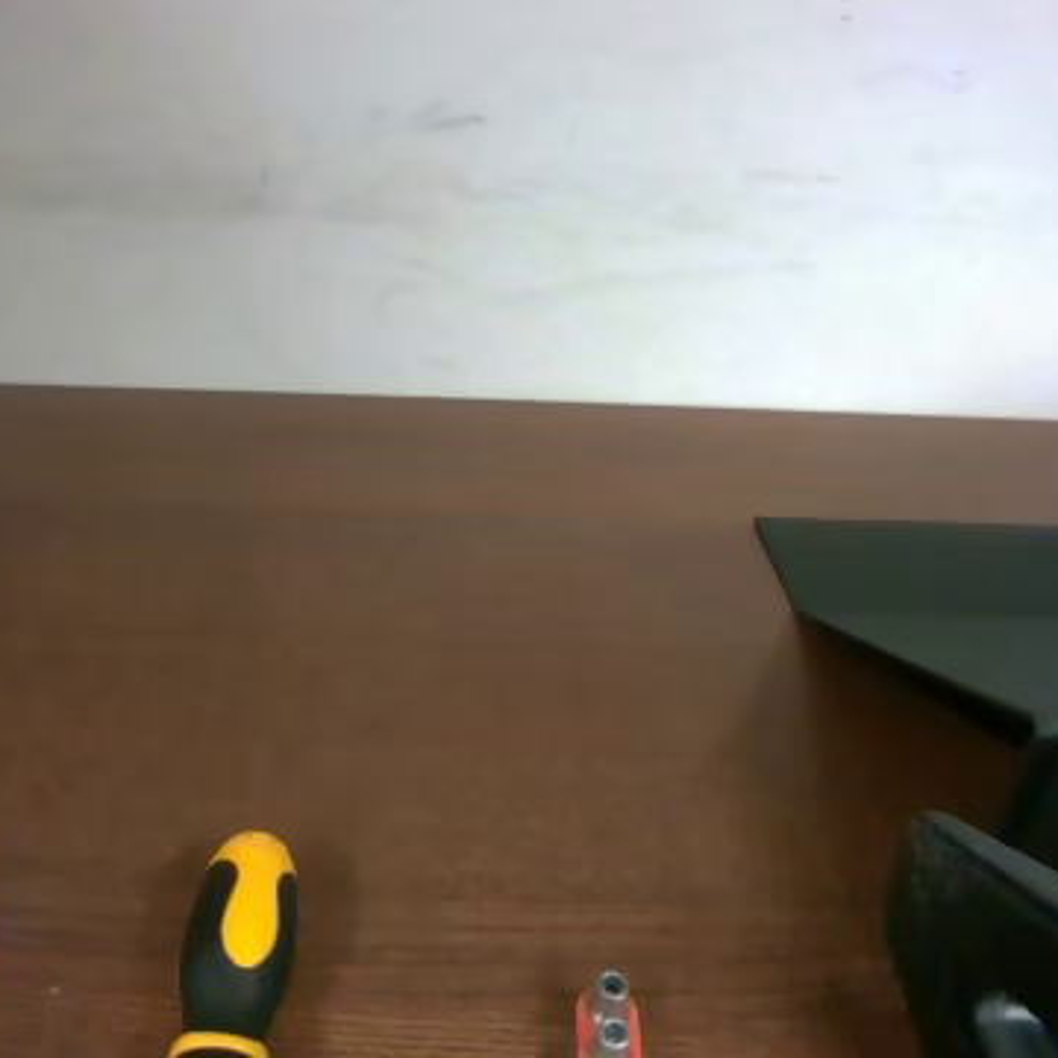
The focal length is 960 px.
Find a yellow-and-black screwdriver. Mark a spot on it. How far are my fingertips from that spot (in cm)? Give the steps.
Where the fingertips would meet: pixel (434, 869), depth ≈ 9.5 cm
Yellow-and-black screwdriver: pixel (242, 927), depth ≈ 24.8 cm
Ahead = object depth - fingertip depth = 24.8 - 9.5 = 15.3 cm
Right of the fingertips ≈ -5.2 cm
Down from the fingertips ≈ 7.0 cm
Total distance = √(ahead² + right² + down²) = √(15.3² + (-5.2)² + 7.0²) = 17.6 cm
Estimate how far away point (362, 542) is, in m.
0.47
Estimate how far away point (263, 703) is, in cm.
37.0
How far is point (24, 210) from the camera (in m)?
0.58
